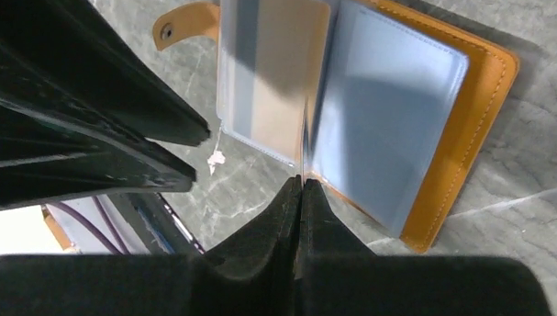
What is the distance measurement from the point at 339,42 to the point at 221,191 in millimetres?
185

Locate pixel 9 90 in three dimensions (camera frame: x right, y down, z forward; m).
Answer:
(-0.076, -0.019, 0.120)

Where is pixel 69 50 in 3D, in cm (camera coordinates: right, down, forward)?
(-7.7, -4.0, 15.2)

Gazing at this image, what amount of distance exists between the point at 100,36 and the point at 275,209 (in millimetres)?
99

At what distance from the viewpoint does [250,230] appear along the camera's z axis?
9.5 cm

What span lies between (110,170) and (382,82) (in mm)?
112

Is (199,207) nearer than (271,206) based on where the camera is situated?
No

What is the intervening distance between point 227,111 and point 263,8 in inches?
2.59

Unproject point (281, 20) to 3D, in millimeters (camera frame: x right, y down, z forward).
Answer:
(1, -62, 177)

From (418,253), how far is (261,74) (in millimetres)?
116

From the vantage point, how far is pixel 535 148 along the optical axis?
0.437 ft

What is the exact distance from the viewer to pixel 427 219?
0.570 ft

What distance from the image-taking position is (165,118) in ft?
0.57

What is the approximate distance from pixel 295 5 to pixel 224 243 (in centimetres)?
11.9

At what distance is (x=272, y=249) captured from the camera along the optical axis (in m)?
0.08

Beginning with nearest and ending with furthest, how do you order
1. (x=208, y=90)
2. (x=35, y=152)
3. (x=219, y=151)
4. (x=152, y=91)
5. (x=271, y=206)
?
(x=271, y=206) < (x=35, y=152) < (x=152, y=91) < (x=208, y=90) < (x=219, y=151)

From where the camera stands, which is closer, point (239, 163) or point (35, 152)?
point (35, 152)

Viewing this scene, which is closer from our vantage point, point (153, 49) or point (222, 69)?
point (222, 69)

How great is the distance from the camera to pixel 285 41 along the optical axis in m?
0.18

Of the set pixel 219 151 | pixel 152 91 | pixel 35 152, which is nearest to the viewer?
pixel 35 152

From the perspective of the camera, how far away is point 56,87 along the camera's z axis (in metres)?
0.13

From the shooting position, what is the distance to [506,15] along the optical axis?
12.3 cm

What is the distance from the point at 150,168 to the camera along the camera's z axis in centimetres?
15.7
